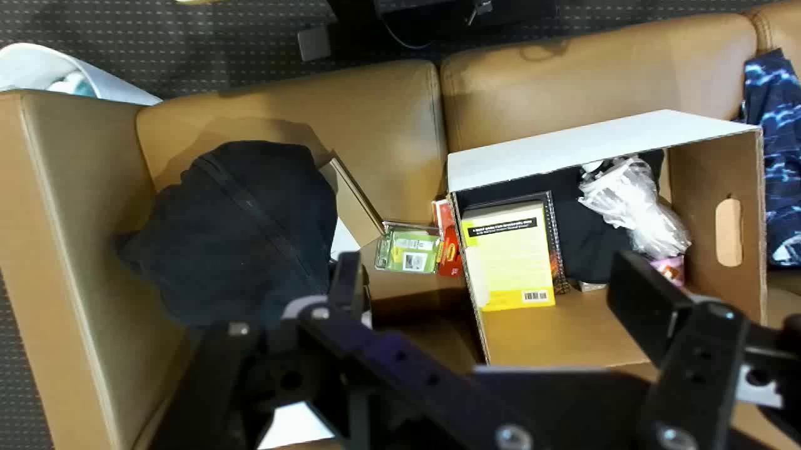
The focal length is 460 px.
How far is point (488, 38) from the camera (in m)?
1.065
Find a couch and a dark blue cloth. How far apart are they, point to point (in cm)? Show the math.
Couch: at (594, 69), depth ≈ 81.3 cm
Dark blue cloth: at (779, 159), depth ≈ 80.2 cm
Difference in the image plane ≈ 35.6 cm
Depth difference = 81.3 - 80.2 = 1.1 cm
Total distance = √(difference in the image plane² + depth difference²) = √(35.6² + 1.1²) = 35.6 cm
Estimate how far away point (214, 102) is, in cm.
85.5
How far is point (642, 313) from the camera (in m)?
0.141
